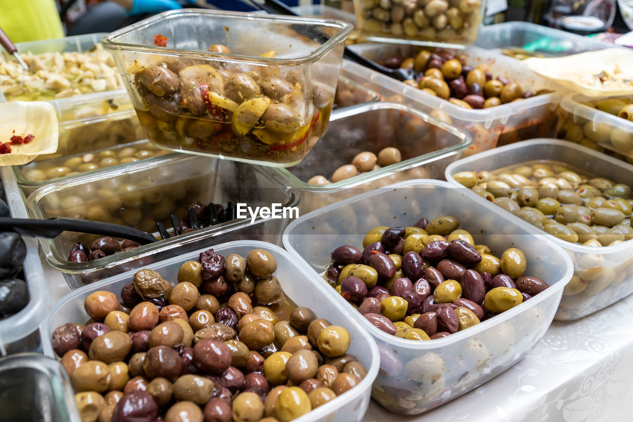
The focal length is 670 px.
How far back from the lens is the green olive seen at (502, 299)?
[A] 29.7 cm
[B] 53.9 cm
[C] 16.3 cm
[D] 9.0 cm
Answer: B
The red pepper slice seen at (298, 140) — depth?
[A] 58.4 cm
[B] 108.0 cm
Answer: A
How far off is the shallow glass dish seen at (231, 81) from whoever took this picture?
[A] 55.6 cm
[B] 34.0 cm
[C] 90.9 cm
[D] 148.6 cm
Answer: A
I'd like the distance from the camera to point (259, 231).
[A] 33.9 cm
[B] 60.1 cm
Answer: B
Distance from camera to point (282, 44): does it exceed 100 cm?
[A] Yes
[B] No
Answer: B
